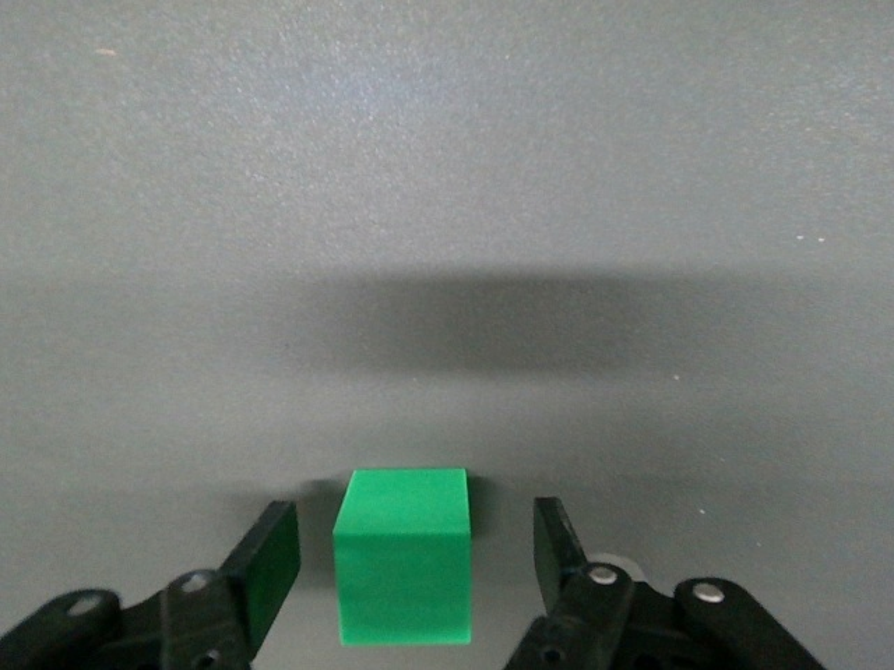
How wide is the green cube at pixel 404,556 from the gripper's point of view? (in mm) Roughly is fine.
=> Maybe 34 mm.
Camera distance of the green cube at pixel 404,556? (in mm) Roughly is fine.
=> 135 mm or so.
